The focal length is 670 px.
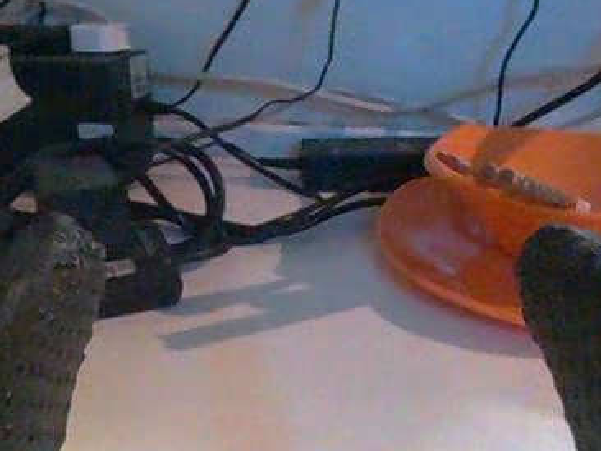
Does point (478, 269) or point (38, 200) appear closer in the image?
point (38, 200)

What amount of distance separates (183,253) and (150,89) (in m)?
0.213

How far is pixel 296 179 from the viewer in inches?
21.73

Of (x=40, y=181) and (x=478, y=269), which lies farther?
(x=478, y=269)

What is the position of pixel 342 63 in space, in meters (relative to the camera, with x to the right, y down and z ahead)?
(0.034, -0.138, 0.564)

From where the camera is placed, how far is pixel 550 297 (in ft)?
0.312

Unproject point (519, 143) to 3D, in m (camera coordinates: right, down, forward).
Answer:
(0.155, -0.059, 0.484)

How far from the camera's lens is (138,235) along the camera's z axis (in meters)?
0.382

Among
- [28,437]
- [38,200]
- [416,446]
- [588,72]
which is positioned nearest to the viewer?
[28,437]

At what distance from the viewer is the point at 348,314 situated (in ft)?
1.193

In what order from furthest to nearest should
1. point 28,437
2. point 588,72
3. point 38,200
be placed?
1. point 588,72
2. point 38,200
3. point 28,437

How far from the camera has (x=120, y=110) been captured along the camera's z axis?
505 mm

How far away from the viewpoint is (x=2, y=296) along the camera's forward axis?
0.239 ft

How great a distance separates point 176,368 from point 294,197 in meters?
0.236

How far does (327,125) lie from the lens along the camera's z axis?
582 millimetres

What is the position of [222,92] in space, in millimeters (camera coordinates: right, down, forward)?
(-70, -118, 584)

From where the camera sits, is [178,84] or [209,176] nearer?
[209,176]

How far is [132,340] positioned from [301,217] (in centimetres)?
16.2

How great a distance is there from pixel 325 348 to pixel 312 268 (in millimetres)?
87

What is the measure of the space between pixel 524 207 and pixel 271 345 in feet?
0.485

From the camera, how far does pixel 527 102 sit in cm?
55.5

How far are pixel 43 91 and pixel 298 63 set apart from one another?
21.2cm

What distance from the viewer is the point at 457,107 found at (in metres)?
0.565
